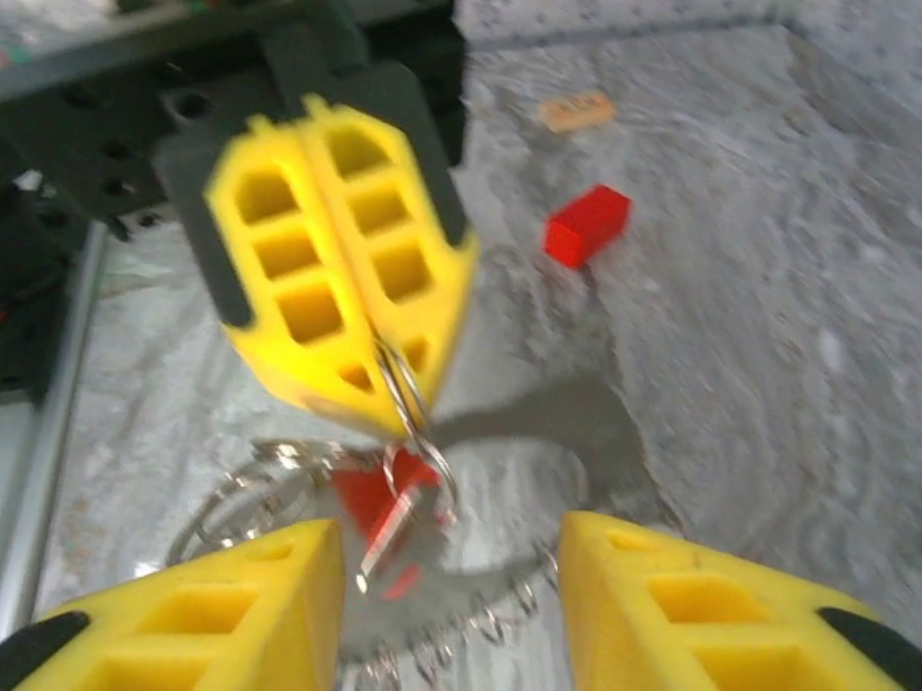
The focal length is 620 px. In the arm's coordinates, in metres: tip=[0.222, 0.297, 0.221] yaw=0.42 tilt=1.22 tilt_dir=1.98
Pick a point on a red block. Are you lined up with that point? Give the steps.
Red block: pixel (593, 219)
Where the gripper would land, going straight down: below the picture
Gap right in the picture ≈ 0.107 m
Gap up in the picture ≈ 0.297 m
Picture right, in the arm's axes = (cos(yaw), sin(yaw)) = (cos(0.42), sin(0.42)) = (0.913, 0.408)
Picture up, in the arm's axes = (-sin(yaw), cos(yaw)) = (-0.408, 0.913)
Move = gap right × picture right + gap up × picture up = 0.107 × (0.913, 0.408) + 0.297 × (-0.408, 0.913) = (-0.023, 0.315) m
New position = tip + move = (0.222, 0.297) + (-0.023, 0.315) = (0.199, 0.612) m
Length of the move = √((-0.023)² + 0.315²) = 0.316 m
Lined up (within 0.02 m)? 0.316 ≥ 0.02, so no
